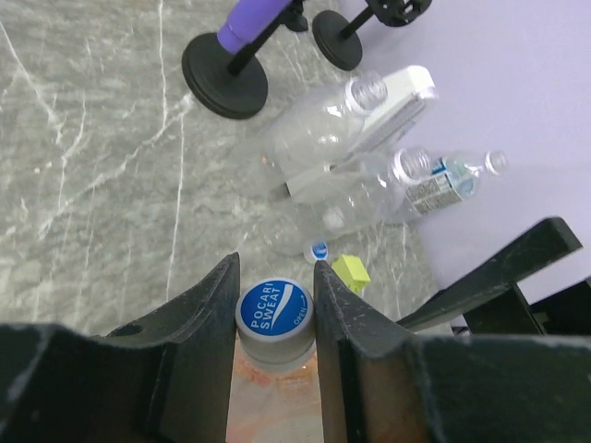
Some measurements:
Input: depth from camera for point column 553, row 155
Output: The camera is 19.9 inches from point column 553, row 155.
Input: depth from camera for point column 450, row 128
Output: The camera is 23.7 inches from point column 450, row 128.
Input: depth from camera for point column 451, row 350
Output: The camera is 1.3 inches from point column 451, row 350.
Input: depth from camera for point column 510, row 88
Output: The camera is 20.7 inches from point column 510, row 88.
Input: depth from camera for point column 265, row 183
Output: The camera is 15.7 inches from point column 265, row 183.
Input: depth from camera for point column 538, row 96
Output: The camera is 19.8 inches from point column 538, row 96.
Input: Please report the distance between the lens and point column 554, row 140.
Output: Depth: 19.7 inches.
